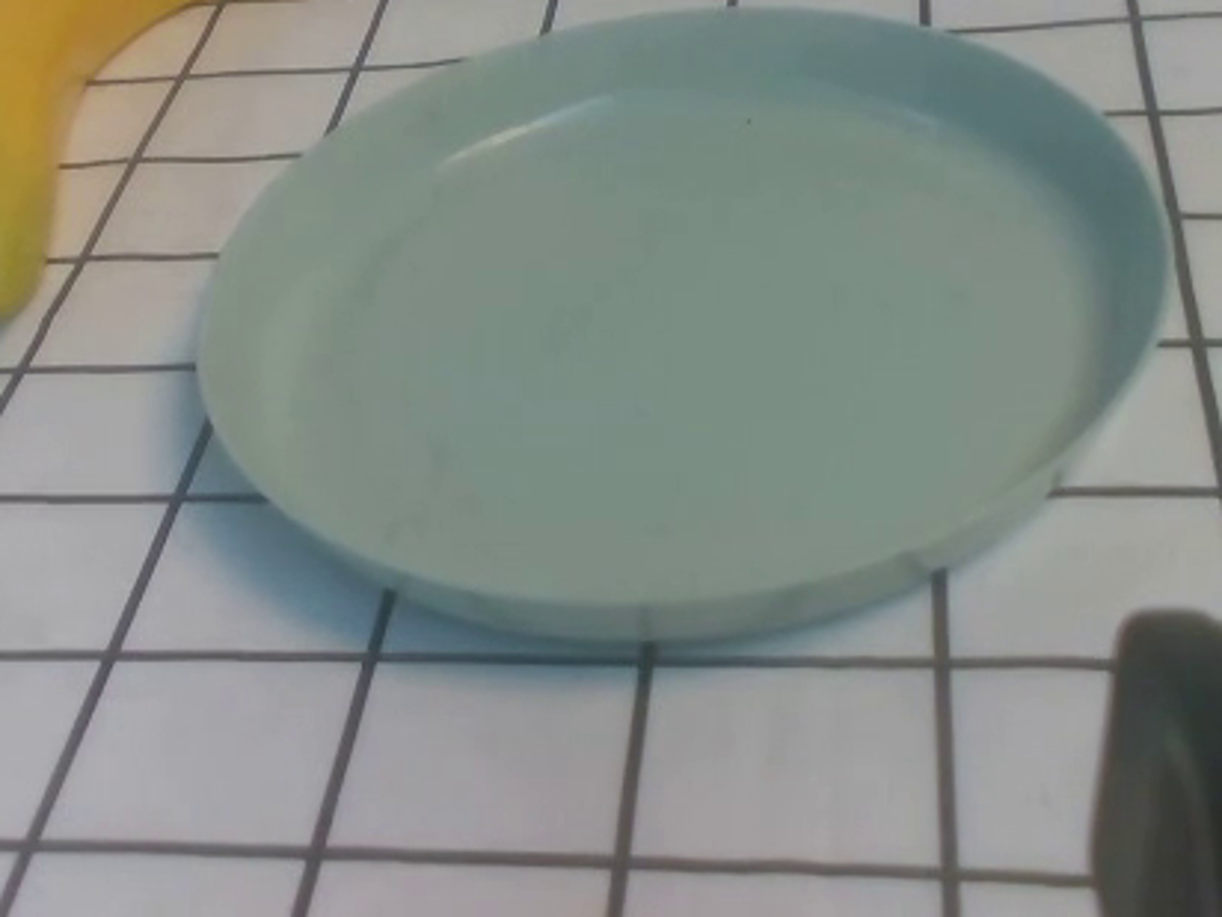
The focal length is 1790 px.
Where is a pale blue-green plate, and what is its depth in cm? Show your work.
Pixel: (692, 324)
Edge pixels: (204, 385), (1169, 265)
Span in pixels = √((1169 − 204)² + (385 − 265)²) = 972 px
Actual span ≈ 18.7 cm
Depth = focal length × actual span / span in pixels = 1790 × 18.7 / 972 = 34.4 cm
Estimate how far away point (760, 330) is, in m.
0.363
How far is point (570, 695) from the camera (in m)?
0.301
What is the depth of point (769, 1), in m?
0.471
